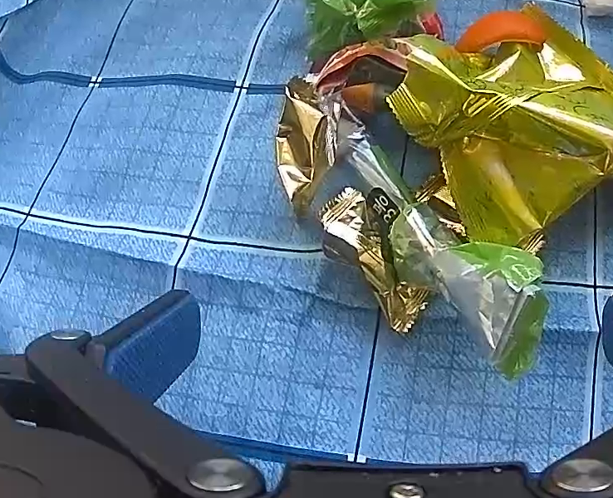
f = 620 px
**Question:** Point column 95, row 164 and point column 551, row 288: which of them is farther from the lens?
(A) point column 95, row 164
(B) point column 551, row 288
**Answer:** (A) point column 95, row 164

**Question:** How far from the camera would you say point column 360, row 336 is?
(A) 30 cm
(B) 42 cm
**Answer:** (A) 30 cm

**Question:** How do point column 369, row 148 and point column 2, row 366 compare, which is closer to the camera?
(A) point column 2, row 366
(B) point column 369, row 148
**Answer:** (A) point column 2, row 366

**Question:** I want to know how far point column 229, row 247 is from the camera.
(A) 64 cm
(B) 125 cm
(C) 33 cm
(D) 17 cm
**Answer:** (C) 33 cm

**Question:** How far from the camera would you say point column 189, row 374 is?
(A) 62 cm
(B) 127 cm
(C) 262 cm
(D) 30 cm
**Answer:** (D) 30 cm

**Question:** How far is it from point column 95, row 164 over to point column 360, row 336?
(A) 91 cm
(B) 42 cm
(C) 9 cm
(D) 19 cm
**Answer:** (D) 19 cm

